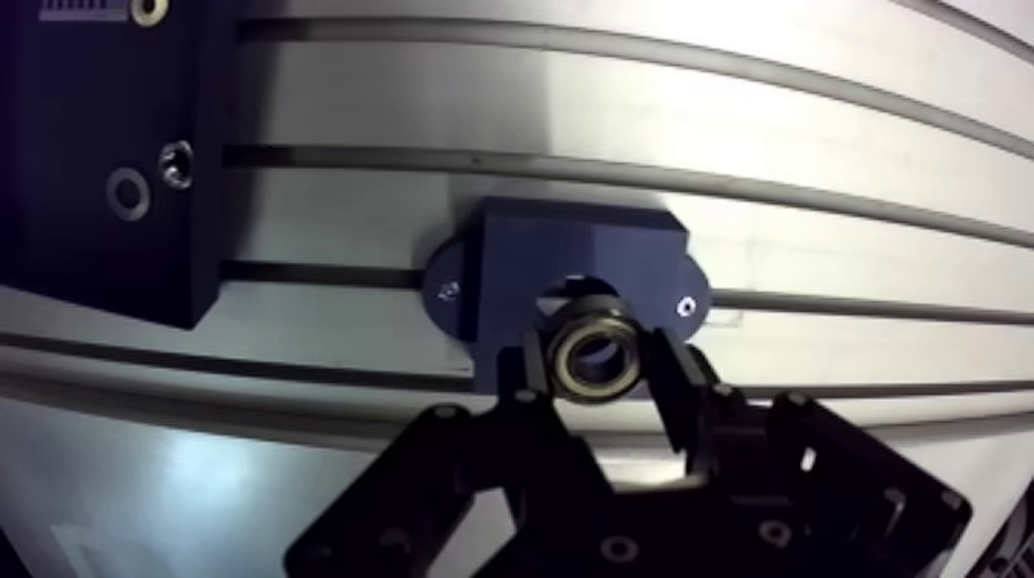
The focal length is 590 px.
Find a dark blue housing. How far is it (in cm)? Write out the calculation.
Location: (517, 277)
Opposite edges: (427, 313), (687, 239)
Size in pixels = sqrt((687 - 427)^2 + (313 - 239)^2) = 270 px
Actual size ≈ 10.5 cm
Distance from the camera = focal length * actual size / size in pixels = 590 * 10.5 / 270 = 22.9 cm
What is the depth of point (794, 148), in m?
0.22
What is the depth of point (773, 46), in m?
0.20
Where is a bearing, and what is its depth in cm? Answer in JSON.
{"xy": [596, 354], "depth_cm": 18.0}
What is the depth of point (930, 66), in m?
0.20
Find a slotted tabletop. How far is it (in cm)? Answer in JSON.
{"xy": [862, 231], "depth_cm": 23.3}
